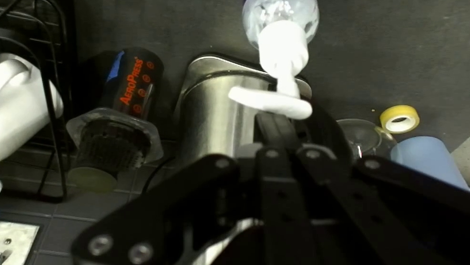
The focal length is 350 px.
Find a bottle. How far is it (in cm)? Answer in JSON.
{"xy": [280, 15], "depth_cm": 20.0}
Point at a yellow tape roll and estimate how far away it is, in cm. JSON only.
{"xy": [399, 118], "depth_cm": 48.1}
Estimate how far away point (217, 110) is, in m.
0.42
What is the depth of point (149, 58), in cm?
42.9
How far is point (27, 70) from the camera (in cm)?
34.9
